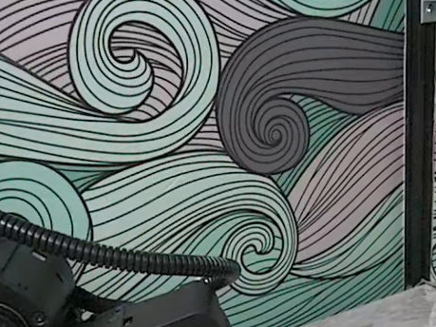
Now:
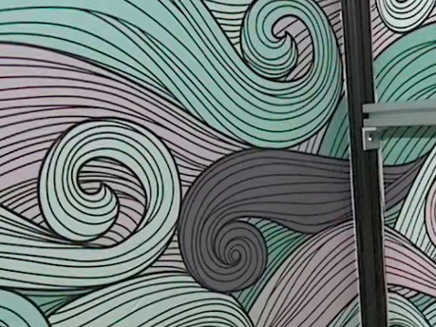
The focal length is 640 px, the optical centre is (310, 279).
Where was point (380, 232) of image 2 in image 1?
[431, 115]
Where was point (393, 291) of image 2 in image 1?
out of view
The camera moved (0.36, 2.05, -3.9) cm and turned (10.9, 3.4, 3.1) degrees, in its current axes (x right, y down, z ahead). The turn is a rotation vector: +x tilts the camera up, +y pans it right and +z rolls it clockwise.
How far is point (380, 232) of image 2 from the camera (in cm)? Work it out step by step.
Same point in image 1: (431, 115)
Lens distortion: small, but non-square pixels can throw off triangulation
Depth by eye ≈ 100.8 cm
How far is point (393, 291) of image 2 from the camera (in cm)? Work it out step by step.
Same point in image 1: out of view, so can't triangulate
Depth by eye ≈ 100.8 cm
